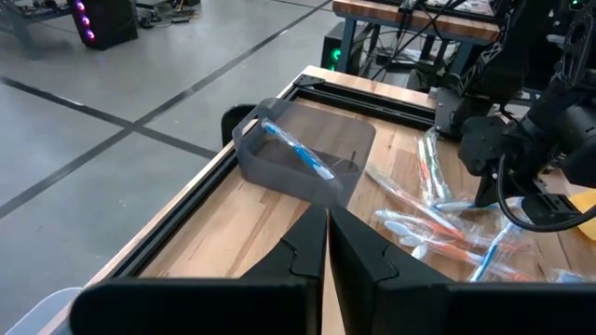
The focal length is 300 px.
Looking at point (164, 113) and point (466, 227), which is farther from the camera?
point (164, 113)

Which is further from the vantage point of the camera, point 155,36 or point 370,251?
point 155,36

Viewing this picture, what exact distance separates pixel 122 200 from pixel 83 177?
1.057ft

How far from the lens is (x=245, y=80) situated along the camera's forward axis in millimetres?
2709

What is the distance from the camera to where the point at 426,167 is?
541 mm

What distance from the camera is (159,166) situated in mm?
1765

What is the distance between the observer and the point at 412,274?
6.0cm

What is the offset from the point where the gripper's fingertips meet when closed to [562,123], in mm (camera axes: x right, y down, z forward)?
(259, -67, 197)

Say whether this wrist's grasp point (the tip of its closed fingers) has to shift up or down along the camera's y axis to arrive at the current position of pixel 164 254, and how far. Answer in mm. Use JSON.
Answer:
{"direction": "down", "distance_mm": 85}

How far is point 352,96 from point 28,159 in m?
1.966

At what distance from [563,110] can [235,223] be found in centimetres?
40.1

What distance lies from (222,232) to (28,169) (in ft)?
6.187

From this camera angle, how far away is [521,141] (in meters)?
0.352

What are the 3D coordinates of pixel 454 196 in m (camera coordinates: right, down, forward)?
(0.253, 0.044, 0.491)

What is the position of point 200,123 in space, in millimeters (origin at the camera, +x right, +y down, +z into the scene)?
(-706, -333, 2147)

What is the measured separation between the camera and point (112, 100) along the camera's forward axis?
2285 mm

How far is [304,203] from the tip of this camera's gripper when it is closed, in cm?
34.6

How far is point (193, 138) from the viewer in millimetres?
2002

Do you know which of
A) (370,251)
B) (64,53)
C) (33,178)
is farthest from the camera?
(64,53)

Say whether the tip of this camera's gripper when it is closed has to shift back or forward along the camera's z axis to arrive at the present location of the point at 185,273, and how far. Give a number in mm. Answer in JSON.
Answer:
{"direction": "forward", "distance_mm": 245}

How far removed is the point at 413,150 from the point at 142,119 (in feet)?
6.728

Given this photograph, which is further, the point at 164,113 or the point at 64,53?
the point at 64,53

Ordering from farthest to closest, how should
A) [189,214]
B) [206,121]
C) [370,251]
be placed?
[206,121], [189,214], [370,251]

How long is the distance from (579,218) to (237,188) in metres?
0.419

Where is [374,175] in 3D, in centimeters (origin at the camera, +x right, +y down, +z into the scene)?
(12.7, 0.9, 51.1)

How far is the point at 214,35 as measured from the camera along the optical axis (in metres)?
3.489

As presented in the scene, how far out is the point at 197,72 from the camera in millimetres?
2765
